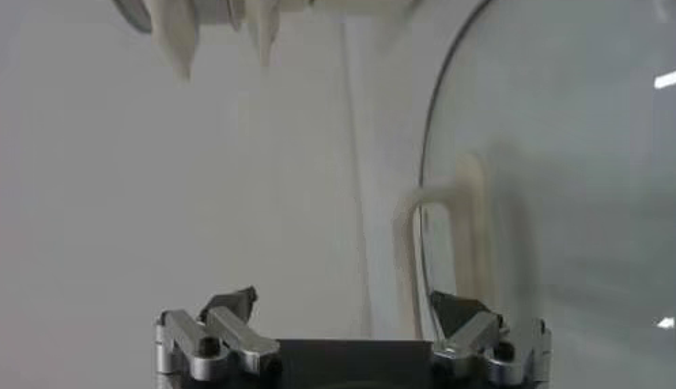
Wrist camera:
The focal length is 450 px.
<question>Camera distance of the spot at <357, 125> (inches)? Leave out the unit.</question>
<answer>22.6</answer>
<question>Determine whether the spot at <384, 108> or the spot at <21, 223> is closer to the camera.</question>
<answer>spot at <384, 108></answer>
<question>i need the depth for the spot at <414, 110>
Give it in inches. Leave out the unit.</question>
<answer>15.1</answer>
<question>Could you estimate how far the spot at <79, 378> is from the camera (inches)? Leave out the unit.</question>
<answer>22.5</answer>
<question>Along the viewing direction, how far away is the spot at <52, 238> (inches)? Leave out the unit.</question>
<answer>22.3</answer>
<question>Can you tell how far the spot at <218, 112> is from the camera (inches)? Leave out the unit.</question>
<answer>23.7</answer>
